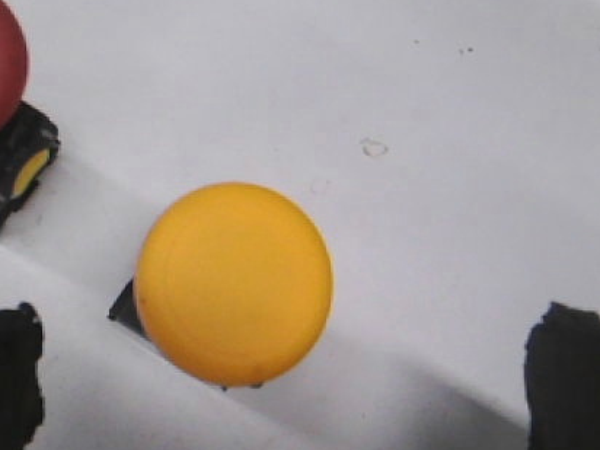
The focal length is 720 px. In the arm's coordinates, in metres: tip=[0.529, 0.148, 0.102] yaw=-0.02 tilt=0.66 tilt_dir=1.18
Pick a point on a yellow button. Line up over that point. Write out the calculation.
Yellow button: at (235, 277)
Where the gripper would land: (257, 397)
Gap right in the picture ≈ -0.005 m
Gap up in the picture ≈ 0.022 m
Picture right, in the arm's axes = (cos(yaw), sin(yaw)) = (cos(-0.02), sin(-0.02)) = (1.000, -0.020)
Picture up, in the arm's axes = (-sin(yaw), cos(yaw)) = (0.020, 1.000)
Move = gap right * picture right + gap up * picture up = -0.005 * (1.000, -0.020) + 0.022 * (0.020, 1.000) = (-0.005, 0.022) m
Target = tip + move = (0.529, 0.148) + (-0.005, 0.022) = (0.524, 0.170) m
Length of the move = sqrt((-0.005)^2 + 0.022^2) = 0.023 m
Lined up before moving (within 0.02 m)? 0.023 >= 0.02, so no
